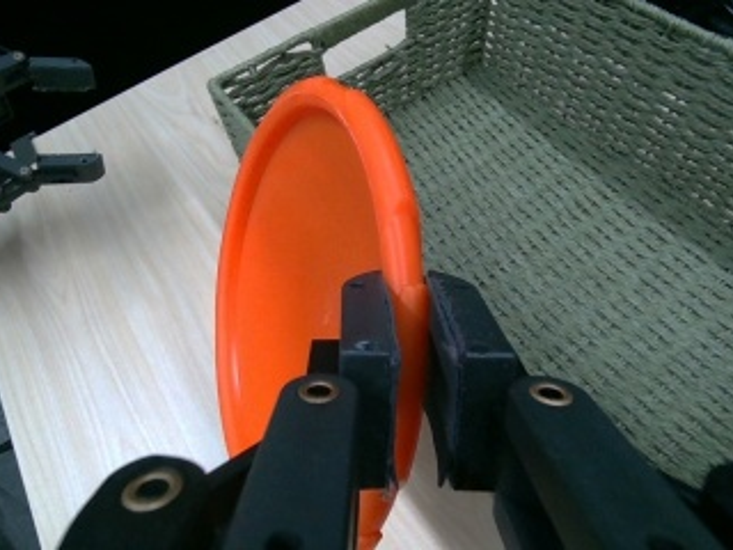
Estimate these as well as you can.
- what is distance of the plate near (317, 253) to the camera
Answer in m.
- About 0.202 meters from the camera.
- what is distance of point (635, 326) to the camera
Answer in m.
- About 0.337 meters from the camera.
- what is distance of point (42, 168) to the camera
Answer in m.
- About 0.328 meters from the camera.
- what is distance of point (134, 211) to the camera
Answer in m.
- About 0.449 meters from the camera.
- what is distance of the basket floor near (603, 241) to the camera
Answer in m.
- About 0.373 meters from the camera.
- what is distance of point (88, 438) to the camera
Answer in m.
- About 0.344 meters from the camera.
